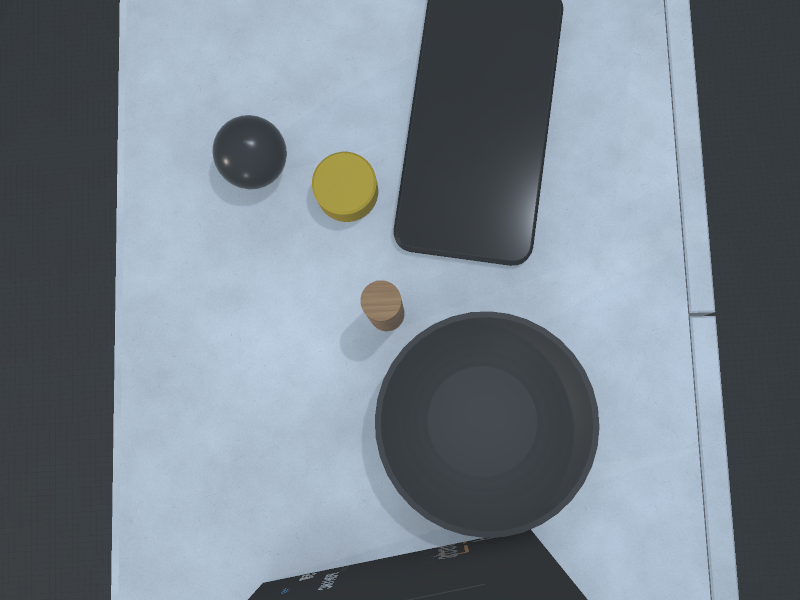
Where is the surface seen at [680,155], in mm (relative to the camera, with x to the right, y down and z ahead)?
(157, -81, 444)

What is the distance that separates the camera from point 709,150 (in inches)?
69.35

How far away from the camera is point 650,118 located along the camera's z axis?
1.467ft

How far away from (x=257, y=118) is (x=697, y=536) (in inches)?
12.64

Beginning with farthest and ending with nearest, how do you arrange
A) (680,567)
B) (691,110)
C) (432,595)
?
(691,110) > (680,567) > (432,595)

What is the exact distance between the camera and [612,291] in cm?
43.5

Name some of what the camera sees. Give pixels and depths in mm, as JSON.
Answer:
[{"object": "cylinder", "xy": [383, 305], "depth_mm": 381}]

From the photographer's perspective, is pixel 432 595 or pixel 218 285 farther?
pixel 218 285

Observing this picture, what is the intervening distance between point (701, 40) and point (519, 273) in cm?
159.6

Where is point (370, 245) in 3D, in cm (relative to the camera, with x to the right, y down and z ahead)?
(-1.6, -3.0, 44.3)

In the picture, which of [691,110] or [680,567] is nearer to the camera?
[680,567]

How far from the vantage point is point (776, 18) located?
70.67 inches

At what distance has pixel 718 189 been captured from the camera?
1750 millimetres

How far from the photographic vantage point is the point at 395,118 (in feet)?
1.483

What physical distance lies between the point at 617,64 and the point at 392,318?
20.3 cm

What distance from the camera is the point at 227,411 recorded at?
43.4 cm

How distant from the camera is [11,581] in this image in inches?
66.68

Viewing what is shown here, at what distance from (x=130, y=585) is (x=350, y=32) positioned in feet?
1.085
